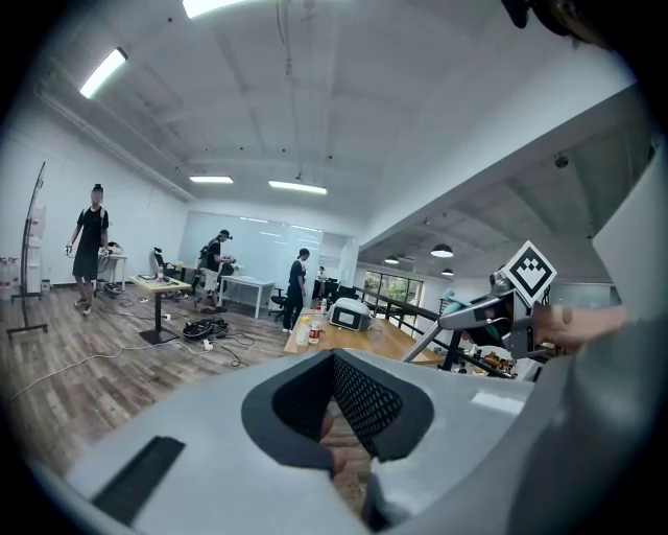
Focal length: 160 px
In this photo, of pixel (291, 132) and pixel (320, 184), the one closer to the camera is pixel (291, 132).
From the viewpoint of this photo, pixel (257, 222) is 4.1 metres away.
Checking pixel (362, 133) against pixel (440, 177), the farther from the camera turns out to be pixel (362, 133).
Weighing pixel (384, 279) against pixel (275, 255) for camera distance, the nearer is pixel (275, 255).
